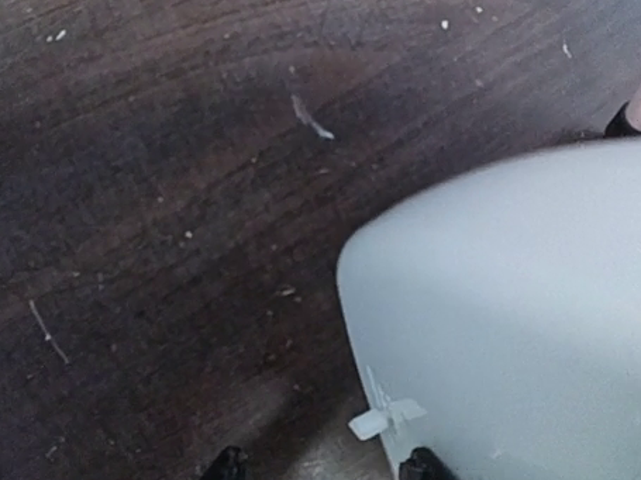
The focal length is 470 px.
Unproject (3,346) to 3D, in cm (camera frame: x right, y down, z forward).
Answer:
(-8.1, 2.8, 10.1)

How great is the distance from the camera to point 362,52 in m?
0.14

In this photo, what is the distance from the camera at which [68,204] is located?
0.11 m

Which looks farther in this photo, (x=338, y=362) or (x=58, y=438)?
(x=338, y=362)

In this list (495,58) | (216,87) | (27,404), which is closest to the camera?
(27,404)

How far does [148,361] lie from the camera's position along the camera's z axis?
113 millimetres

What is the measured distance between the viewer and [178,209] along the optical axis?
12.1 cm

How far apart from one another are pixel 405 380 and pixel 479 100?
0.10m

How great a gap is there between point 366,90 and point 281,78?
0.03 meters

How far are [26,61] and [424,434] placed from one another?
0.474 ft

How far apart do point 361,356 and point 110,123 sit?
0.09 metres

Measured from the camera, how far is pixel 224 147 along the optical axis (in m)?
0.13

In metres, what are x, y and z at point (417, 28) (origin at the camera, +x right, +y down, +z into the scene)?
(0.034, -0.074, 0.153)

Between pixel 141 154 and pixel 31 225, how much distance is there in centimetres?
3.5

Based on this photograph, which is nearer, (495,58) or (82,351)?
(82,351)

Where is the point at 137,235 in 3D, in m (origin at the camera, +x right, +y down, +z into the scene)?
(-0.047, -0.001, 0.116)

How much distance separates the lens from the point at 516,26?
0.17m

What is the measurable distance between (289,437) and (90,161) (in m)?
0.09

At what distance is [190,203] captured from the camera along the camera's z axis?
0.12 metres

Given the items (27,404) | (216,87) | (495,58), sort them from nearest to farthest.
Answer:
1. (27,404)
2. (216,87)
3. (495,58)

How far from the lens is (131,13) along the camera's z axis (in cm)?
12.2

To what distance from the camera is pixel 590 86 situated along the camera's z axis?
18.1cm
